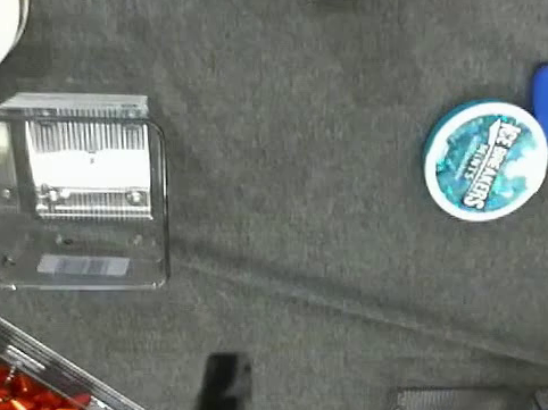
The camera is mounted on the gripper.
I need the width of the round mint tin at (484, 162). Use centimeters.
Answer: About 7.7 cm
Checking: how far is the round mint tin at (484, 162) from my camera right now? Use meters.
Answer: About 0.517 m
